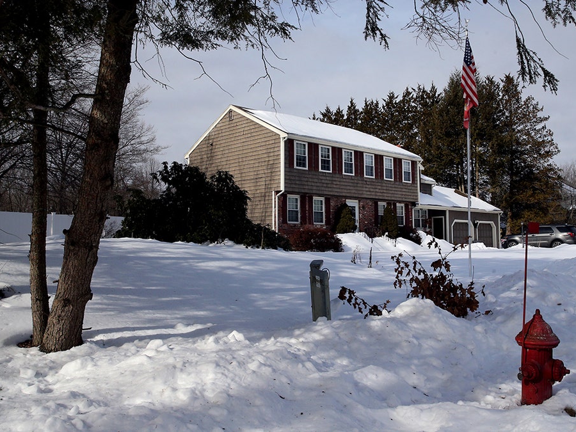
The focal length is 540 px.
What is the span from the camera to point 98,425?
353 centimetres

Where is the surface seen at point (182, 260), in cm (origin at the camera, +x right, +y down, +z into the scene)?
(-210, 88, 1077)

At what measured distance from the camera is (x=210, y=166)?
3014cm

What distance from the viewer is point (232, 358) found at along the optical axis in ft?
15.9

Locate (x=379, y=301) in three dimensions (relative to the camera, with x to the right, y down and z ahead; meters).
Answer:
(1.53, 1.43, 8.96)

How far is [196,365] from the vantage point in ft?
15.1

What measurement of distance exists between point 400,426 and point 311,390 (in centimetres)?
83

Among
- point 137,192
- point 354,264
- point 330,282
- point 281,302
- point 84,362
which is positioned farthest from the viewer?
point 137,192

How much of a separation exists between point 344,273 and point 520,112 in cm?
3890

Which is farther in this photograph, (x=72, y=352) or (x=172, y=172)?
(x=172, y=172)

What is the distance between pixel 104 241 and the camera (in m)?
12.2

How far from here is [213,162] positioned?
30.0 metres

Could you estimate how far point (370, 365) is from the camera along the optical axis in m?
5.24

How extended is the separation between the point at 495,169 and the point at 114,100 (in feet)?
138

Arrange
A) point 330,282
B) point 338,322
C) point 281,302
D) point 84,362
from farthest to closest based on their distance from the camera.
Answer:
point 330,282, point 281,302, point 338,322, point 84,362

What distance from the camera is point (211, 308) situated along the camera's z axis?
26.1 feet

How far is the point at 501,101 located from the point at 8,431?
47201 millimetres

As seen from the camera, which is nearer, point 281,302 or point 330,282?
point 281,302

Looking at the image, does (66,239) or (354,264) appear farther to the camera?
(354,264)

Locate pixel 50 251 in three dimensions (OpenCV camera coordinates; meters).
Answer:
(-4.33, 0.66, 10.00)

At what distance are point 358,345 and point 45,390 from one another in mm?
3011

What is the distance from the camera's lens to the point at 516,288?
8.49 meters

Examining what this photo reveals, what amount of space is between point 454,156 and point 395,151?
15757mm
